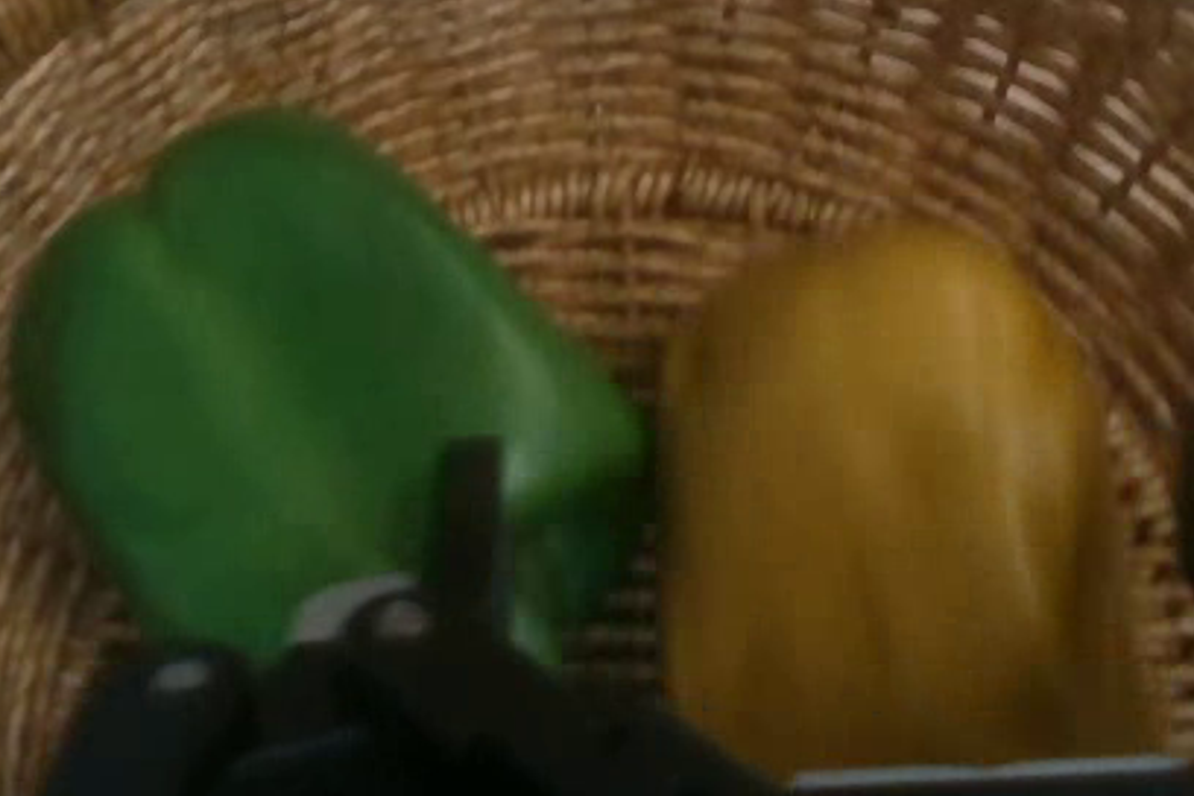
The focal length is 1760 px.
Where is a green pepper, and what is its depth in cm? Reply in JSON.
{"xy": [285, 343], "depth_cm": 23.1}
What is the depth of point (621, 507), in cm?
23.5
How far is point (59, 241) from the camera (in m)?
0.245
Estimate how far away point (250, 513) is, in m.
0.223
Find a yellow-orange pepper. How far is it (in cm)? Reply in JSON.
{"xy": [896, 463], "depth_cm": 20.6}
